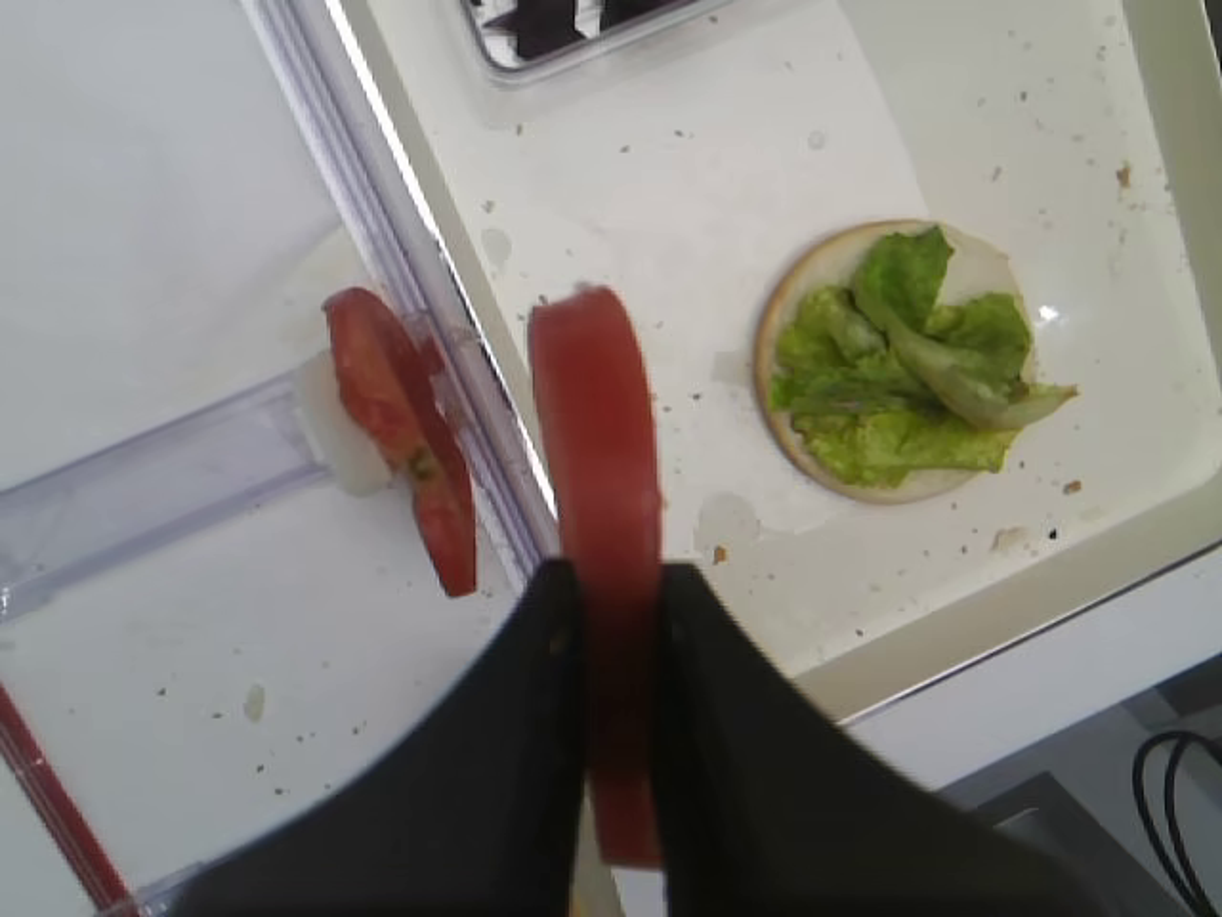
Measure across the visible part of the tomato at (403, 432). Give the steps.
Actual span ~ 8.9 cm
Endpoints: (347, 289), (467, 593)
Span in the image = sqrt((467 - 347)**2 + (593 - 289)**2) = 327 px
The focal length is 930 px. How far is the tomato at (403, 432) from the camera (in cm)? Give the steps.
Depth = focal length * actual span / span in the image = 930 * 8.9 / 327 = 25.3 cm
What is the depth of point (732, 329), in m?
0.31
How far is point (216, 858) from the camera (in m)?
0.31
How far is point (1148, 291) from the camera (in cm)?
33.3
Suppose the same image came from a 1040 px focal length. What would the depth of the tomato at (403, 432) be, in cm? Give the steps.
Depth = focal length * actual span / span in the image = 1040 * 8.9 / 327 = 28.3 cm
